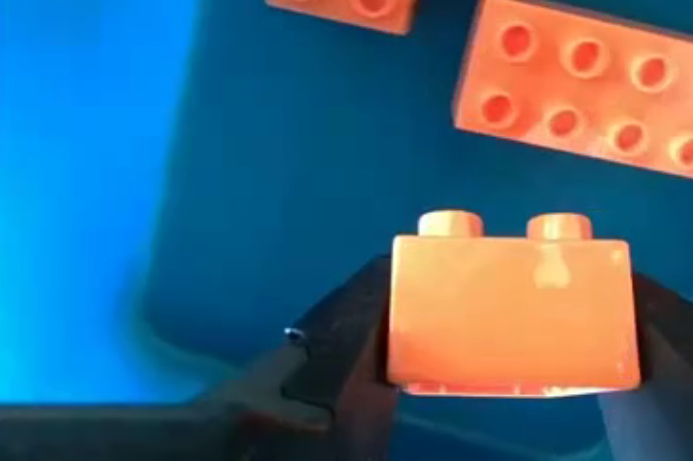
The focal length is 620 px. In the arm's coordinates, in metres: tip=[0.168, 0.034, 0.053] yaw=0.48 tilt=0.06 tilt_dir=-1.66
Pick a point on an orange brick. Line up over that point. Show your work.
Orange brick: at (513, 313)
Spot straight below the gripper: (483, 152)
Error right in the picture ≈ 0.001 m
Error up in the picture ≈ 0.012 m (measured in the arm's xy plane; from this camera angle, the point appears below the landing spot)
Picture right, in the arm's axes = (cos(yaw), sin(yaw)) = (cos(0.48), sin(0.48)) = (0.887, 0.462)
Picture up, in the arm's axes = (-sin(yaw), cos(yaw)) = (-0.462, 0.887)
Move = error right × picture right + error up × picture up = 0.001 × (0.887, 0.462) + 0.012 × (-0.462, 0.887) = (-0.005, 0.011) m
Target = tip + move = (0.168, 0.034) + (-0.005, 0.011) = (0.163, 0.045) m
Length of the move = √((-0.005)² + 0.011²) = 0.012 m
Already lined up (within 0.02 m)? 0.012 < 0.02, so yes
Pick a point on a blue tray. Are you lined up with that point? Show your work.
Blue tray: at (93, 118)
Spot straight below the gripper: (483, 152)
Error right in the picture ≈ -0.089 m
Error up in the picture ≈ 0.019 m
Picture right, in the arm's axes = (cos(yaw), sin(yaw)) = (cos(0.48), sin(0.48)) = (0.887, 0.462)
Picture up, in the arm's axes = (-sin(yaw), cos(yaw)) = (-0.462, 0.887)
Move = error right × picture right + error up × picture up = -0.089 × (0.887, 0.462) + 0.019 × (-0.462, 0.887) = (-0.088, -0.024) m
Target = tip + move = (0.168, 0.034) + (-0.088, -0.024) = (0.080, 0.010) m
Length of the move = √((-0.088)² + (-0.024)²) = 0.091 m
Lined up (within 0.02 m)? 0.091 ≥ 0.02, so no
